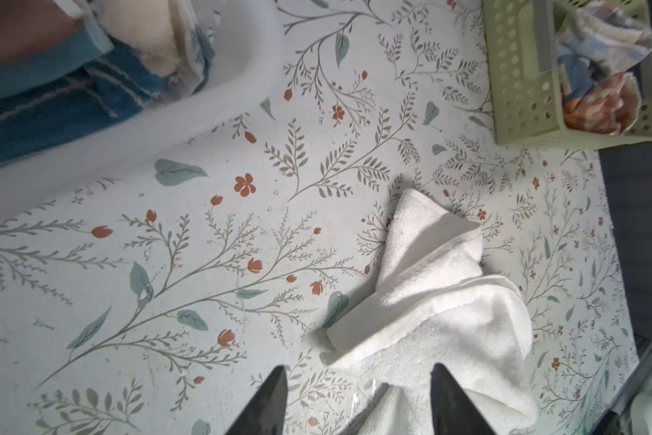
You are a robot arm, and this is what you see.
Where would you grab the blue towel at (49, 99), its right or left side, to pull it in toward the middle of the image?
right

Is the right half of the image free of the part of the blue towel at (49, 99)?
yes

